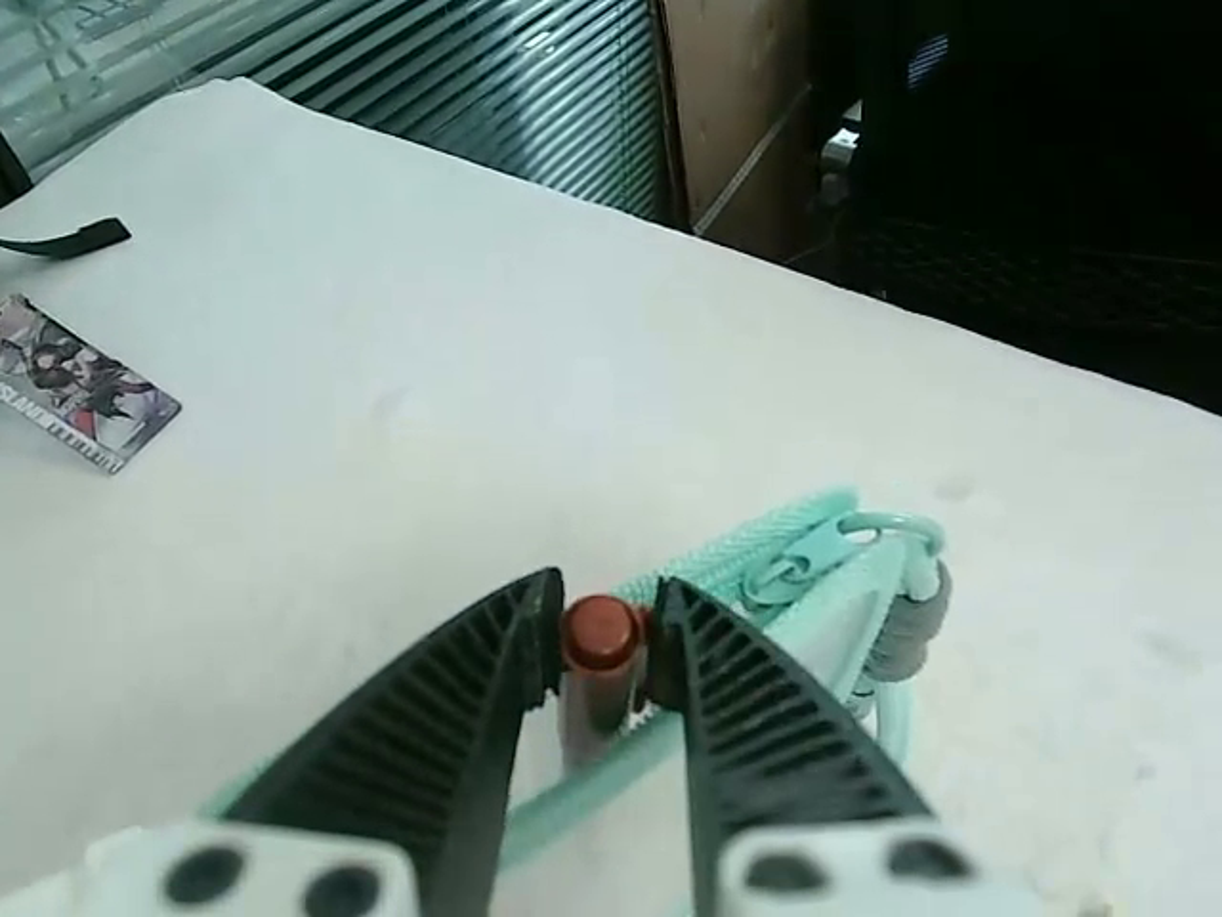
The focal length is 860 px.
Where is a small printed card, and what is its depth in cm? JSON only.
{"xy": [77, 396], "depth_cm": 44.1}
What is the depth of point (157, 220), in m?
0.583
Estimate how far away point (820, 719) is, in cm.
9.9
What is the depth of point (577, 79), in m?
1.146
